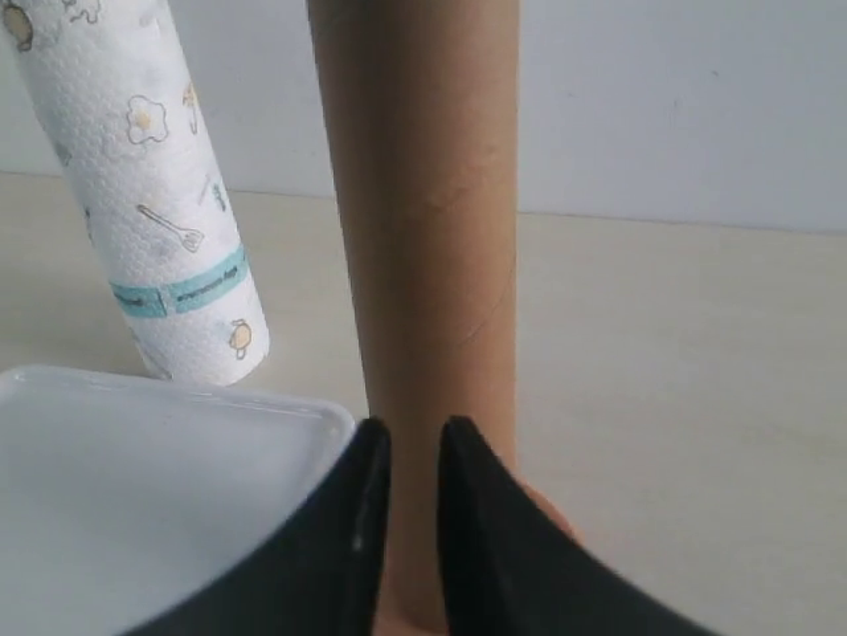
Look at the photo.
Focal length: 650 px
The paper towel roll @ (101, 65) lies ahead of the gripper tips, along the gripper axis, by 23 centimetres.
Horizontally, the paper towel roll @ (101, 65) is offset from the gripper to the left.
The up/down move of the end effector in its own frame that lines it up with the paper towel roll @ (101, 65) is 6 centimetres up.
